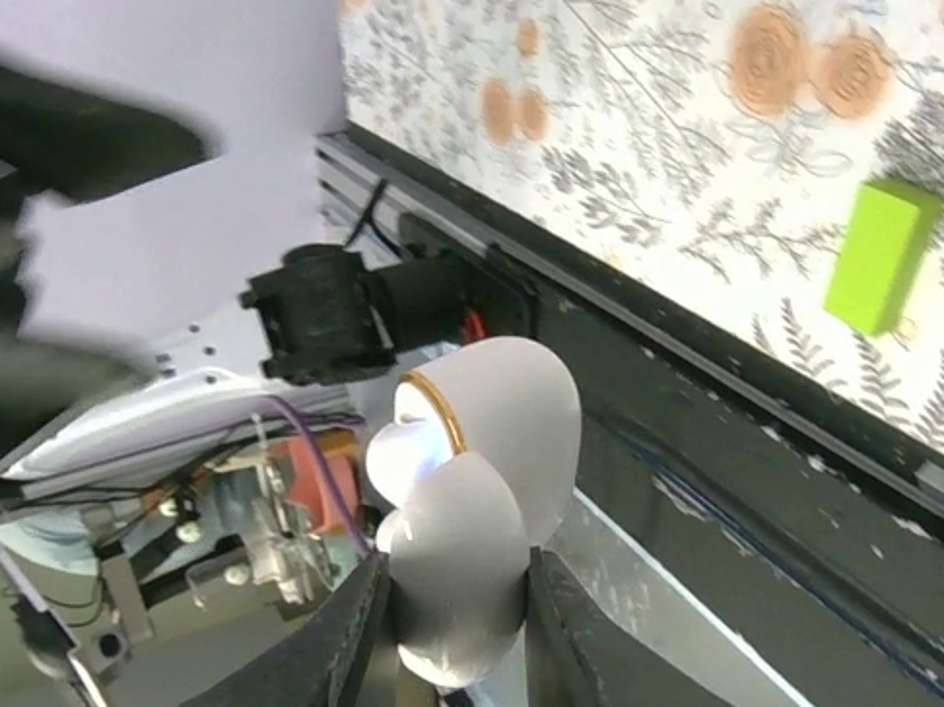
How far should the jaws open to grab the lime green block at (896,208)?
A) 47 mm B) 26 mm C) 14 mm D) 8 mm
B
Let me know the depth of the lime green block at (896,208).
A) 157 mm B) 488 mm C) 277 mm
C
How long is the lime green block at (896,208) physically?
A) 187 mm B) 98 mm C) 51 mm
C
